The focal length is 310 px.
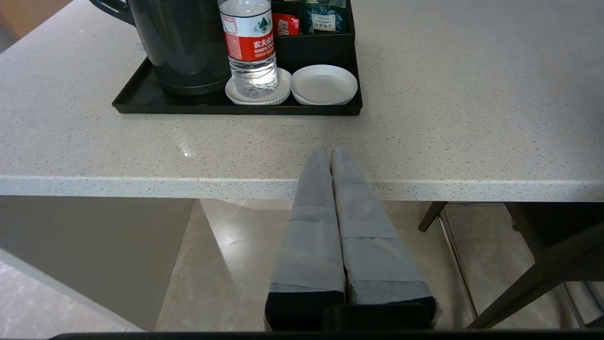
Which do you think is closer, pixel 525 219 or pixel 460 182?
pixel 460 182

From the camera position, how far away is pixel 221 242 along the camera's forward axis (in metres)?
1.241

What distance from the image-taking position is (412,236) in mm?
1205

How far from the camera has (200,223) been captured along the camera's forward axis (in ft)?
4.266

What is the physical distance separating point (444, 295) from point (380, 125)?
897 mm

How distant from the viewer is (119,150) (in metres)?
0.393

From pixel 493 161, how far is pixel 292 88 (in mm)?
281

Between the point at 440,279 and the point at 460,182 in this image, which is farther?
the point at 440,279

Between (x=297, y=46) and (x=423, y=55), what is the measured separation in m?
0.227

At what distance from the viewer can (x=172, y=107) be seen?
42.6cm

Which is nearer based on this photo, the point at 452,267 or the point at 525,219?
the point at 525,219

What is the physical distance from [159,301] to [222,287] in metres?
0.216

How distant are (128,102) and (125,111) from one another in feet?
0.070

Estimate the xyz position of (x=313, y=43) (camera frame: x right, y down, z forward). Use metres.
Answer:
(0.018, -0.200, 0.463)

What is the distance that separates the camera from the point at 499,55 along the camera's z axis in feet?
1.711

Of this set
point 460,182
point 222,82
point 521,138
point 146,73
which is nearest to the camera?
point 460,182

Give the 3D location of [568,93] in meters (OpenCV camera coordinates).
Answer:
(0.398, -0.122, 0.450)

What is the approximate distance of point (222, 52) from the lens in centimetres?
43.4

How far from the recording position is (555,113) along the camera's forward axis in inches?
16.66

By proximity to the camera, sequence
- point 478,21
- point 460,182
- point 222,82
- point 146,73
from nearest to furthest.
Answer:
point 460,182 → point 222,82 → point 146,73 → point 478,21

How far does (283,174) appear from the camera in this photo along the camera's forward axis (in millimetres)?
362

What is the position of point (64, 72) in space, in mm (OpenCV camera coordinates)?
(-406, -177, 520)

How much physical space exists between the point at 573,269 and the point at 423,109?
18.33 inches
